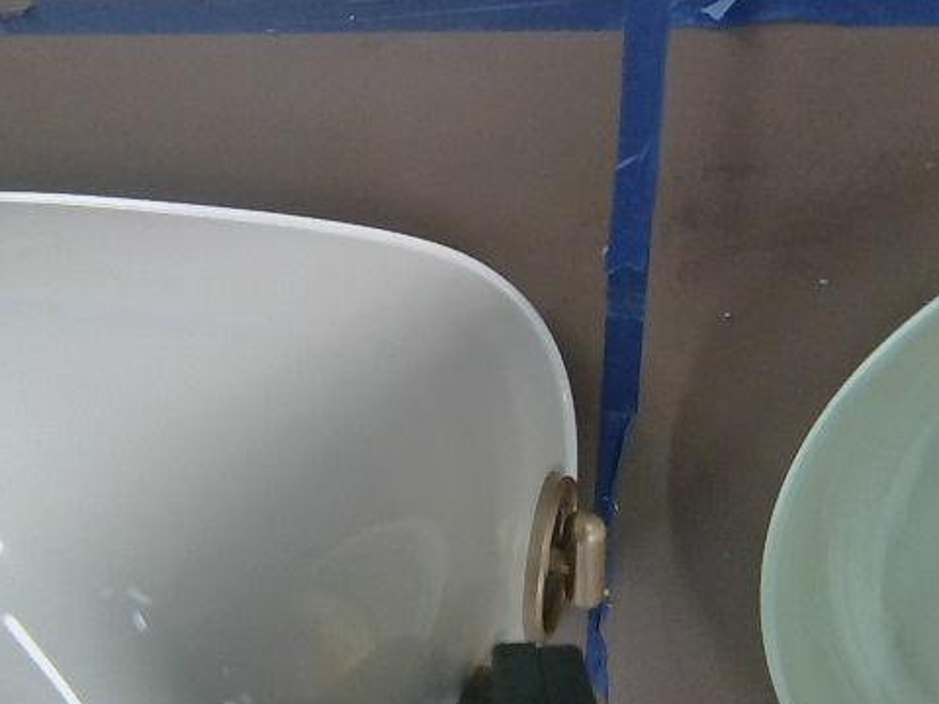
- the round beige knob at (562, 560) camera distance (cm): 20.9
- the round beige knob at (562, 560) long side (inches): 1.3
